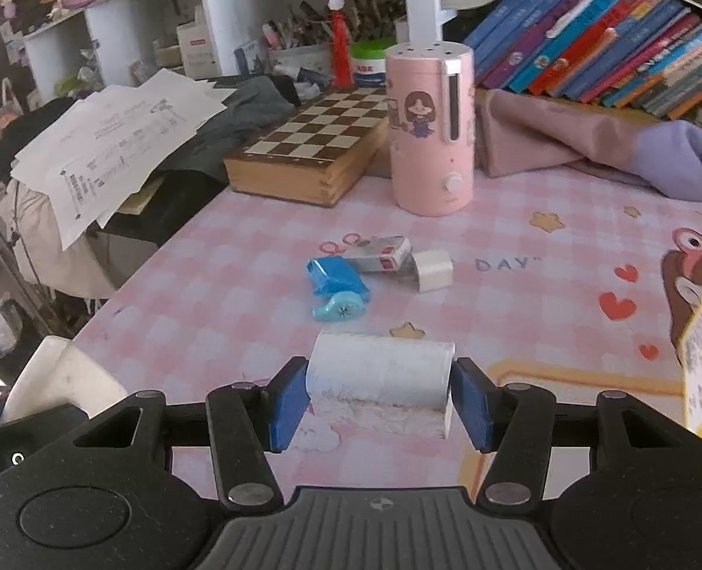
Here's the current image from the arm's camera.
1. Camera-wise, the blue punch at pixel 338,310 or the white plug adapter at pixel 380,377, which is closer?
The white plug adapter, it seems.
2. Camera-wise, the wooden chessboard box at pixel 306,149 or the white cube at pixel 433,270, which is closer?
The white cube, it seems.
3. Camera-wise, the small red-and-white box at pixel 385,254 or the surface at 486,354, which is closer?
The surface at 486,354, it seems.
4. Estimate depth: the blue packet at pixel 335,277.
I'd estimate 35.5 centimeters.
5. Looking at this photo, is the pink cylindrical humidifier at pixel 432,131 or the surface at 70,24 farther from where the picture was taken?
The surface at 70,24 is farther.
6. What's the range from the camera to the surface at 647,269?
It's 34.3 centimeters away.
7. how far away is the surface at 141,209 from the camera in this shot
It's 51.9 centimeters away.
